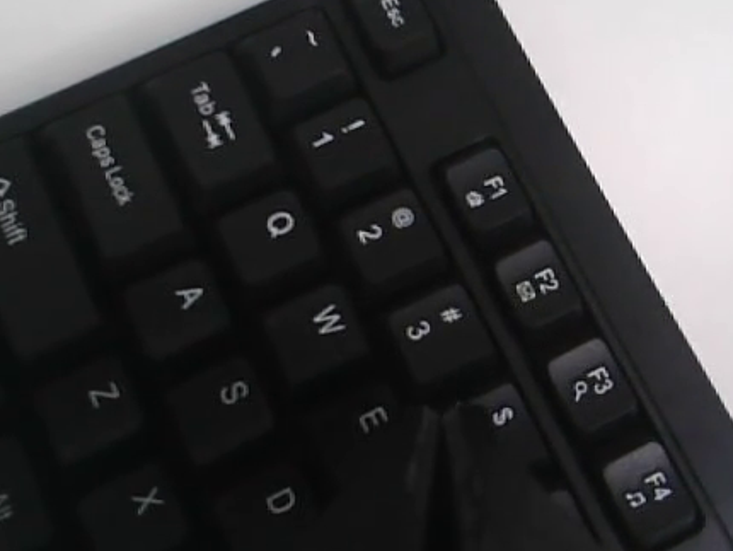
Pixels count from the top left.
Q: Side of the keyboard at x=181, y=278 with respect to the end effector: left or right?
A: left
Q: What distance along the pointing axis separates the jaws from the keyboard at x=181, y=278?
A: ~34 millimeters
